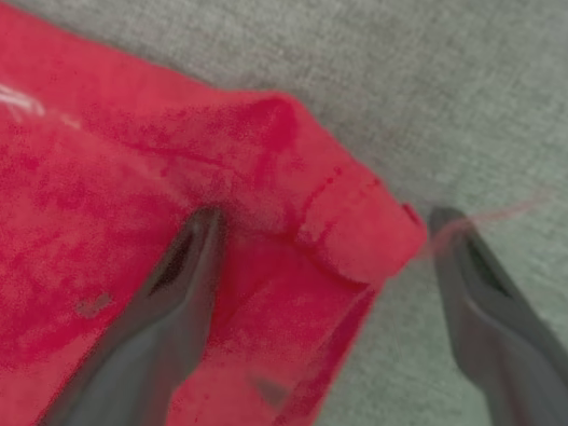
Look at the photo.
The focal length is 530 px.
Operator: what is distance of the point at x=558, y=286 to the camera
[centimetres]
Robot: 10.2
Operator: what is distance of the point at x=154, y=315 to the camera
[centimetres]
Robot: 8.0
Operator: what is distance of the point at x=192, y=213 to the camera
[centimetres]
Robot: 9.7
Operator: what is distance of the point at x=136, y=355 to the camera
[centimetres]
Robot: 7.5
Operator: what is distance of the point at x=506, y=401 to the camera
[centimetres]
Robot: 7.1
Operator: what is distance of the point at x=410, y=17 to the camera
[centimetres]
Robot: 9.0
